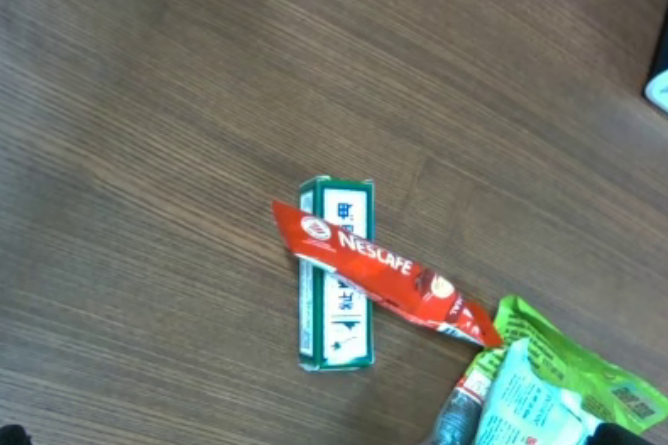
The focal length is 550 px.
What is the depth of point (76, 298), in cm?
26.0
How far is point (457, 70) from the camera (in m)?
0.335
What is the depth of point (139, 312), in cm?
26.9
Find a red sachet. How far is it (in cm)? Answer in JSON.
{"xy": [396, 281], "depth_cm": 28.3}
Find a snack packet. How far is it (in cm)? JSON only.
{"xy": [624, 401], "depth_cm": 34.1}
